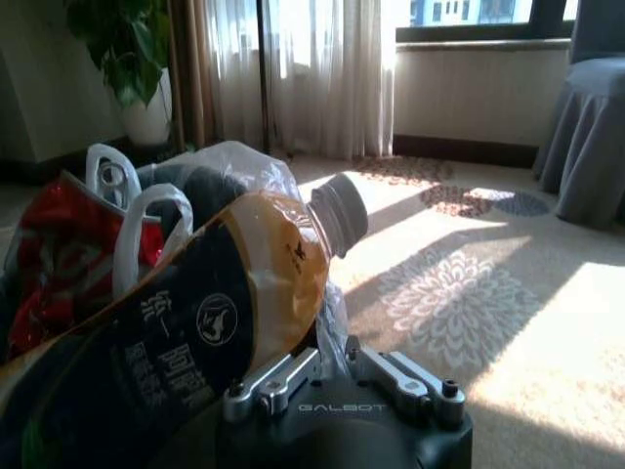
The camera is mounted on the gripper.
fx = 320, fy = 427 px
farther target (the point at (x=485, y=210), the point at (x=277, y=103))	the point at (x=277, y=103)
farther target (the point at (x=177, y=115), the point at (x=516, y=33))	the point at (x=177, y=115)
farther target (the point at (x=316, y=71), the point at (x=512, y=57))	the point at (x=316, y=71)
dist the point at (x=316, y=71) to the point at (x=485, y=210)	1.13 m
